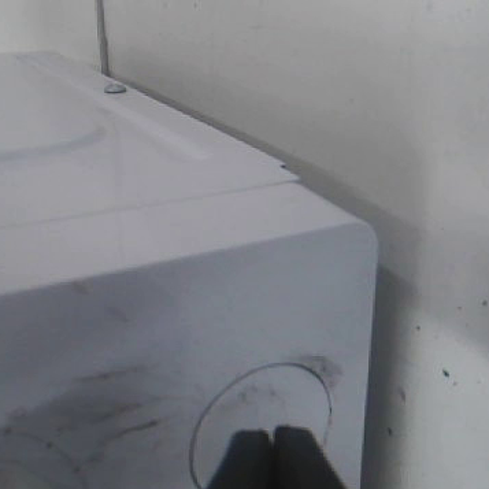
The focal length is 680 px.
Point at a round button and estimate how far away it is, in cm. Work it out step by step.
Pixel: (267, 395)
Opposite edges: (190, 445), (325, 387)
Apparent size = √((325 - 190)² + (445 - 387)²) = 147 px
True size ≈ 3.3 cm
Depth = focal length × true size / apparent size = 680 × 3.3 / 147 = 15.3 cm
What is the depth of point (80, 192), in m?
0.156
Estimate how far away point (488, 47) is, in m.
0.134
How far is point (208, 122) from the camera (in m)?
0.256
